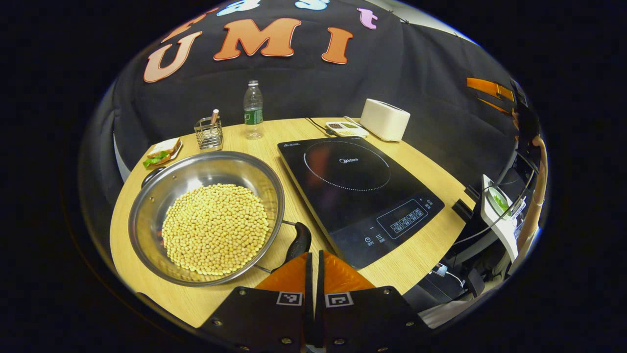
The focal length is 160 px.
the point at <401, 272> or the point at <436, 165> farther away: The point at <436, 165>
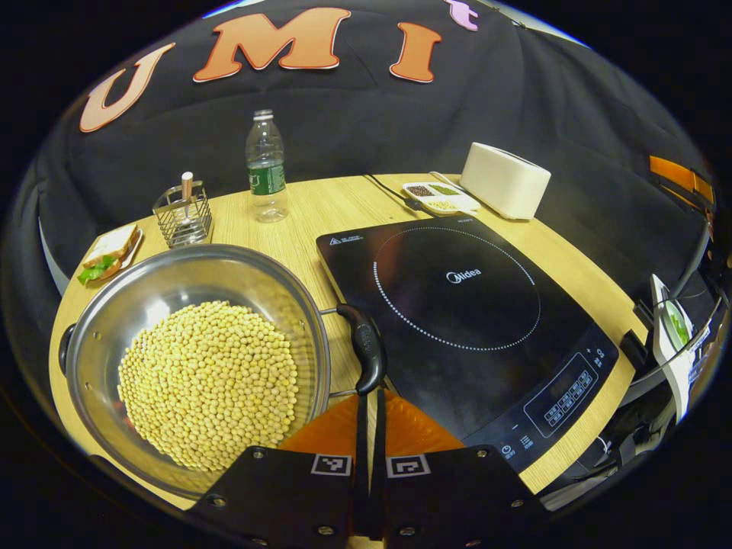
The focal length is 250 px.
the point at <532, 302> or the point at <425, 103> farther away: The point at <425, 103>
